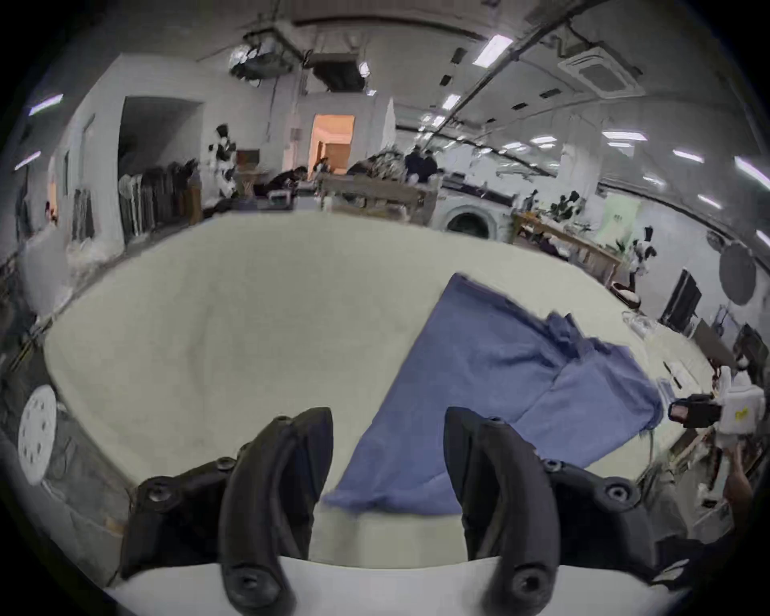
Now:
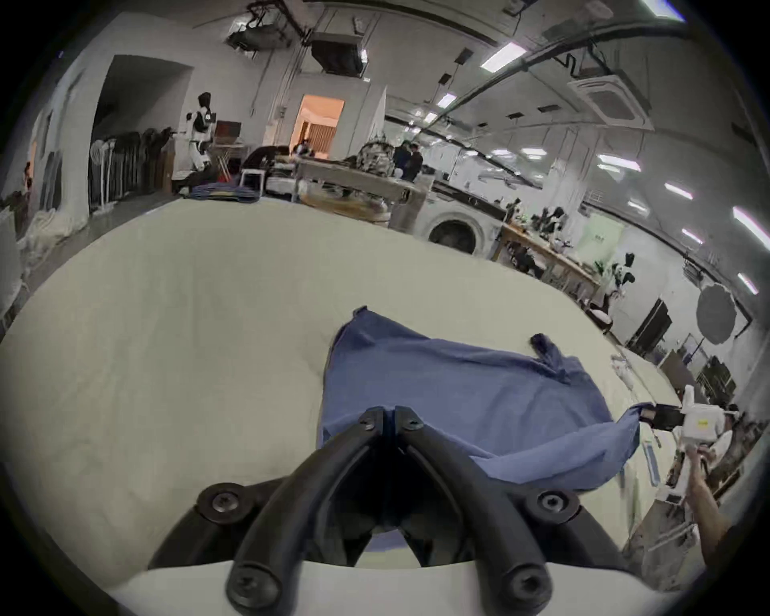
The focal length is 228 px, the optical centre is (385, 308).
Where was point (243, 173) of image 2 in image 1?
[270, 196]
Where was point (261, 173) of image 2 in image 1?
[287, 194]
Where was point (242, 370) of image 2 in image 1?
[300, 291]
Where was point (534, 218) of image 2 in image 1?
[553, 206]
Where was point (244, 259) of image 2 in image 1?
[293, 243]
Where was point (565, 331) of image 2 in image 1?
[569, 290]
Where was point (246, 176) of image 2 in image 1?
[273, 199]
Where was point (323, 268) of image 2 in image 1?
[351, 247]
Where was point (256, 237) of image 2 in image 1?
[298, 232]
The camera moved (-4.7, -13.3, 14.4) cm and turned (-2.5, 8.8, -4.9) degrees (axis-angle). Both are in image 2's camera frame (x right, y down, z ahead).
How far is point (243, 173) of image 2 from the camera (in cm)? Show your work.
Match in image 1: (270, 196)
Lens distortion: too large to triangulate
Depth by eye ≈ 213.6 cm
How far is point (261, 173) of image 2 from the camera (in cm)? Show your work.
Match in image 1: (287, 194)
Lens distortion: too large to triangulate
Depth by eye ≈ 223.4 cm
